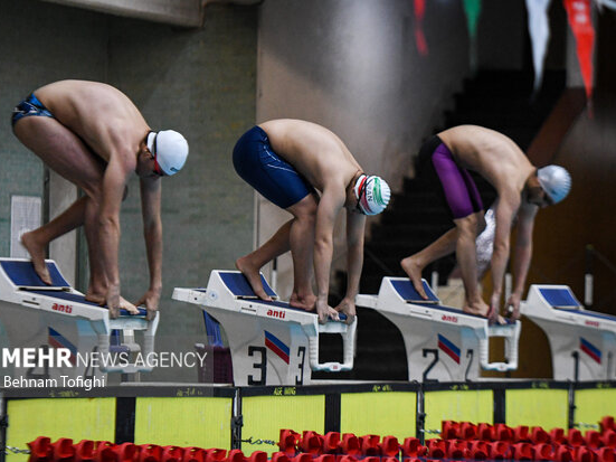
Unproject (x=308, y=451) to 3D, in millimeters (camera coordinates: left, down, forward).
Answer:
(0, 970, 9914)

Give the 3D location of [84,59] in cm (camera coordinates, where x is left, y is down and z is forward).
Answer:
(197, -151, 1988)

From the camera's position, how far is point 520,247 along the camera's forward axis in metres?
15.6

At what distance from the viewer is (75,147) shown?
11268 mm

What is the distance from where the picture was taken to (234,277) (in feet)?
42.0

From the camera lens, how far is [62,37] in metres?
19.5

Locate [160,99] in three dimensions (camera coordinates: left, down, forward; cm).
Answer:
(130, -116, 1988)

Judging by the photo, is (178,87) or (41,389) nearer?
(41,389)

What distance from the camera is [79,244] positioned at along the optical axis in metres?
19.4

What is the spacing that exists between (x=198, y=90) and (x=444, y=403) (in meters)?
7.57

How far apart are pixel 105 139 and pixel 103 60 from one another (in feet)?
30.6

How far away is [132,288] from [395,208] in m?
4.52

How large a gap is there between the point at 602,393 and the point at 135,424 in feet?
19.3

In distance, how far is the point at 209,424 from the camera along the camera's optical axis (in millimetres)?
9938

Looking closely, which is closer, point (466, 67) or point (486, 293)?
point (486, 293)

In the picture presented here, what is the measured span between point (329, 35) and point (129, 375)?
12.2 m

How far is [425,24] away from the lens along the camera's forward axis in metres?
26.1

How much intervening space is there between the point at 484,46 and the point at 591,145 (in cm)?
612

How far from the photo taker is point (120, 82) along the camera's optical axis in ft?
66.2

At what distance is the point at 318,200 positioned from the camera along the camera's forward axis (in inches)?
504

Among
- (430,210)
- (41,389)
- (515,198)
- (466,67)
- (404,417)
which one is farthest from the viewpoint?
(466,67)

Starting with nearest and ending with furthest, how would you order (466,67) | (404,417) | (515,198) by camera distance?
(404,417)
(515,198)
(466,67)
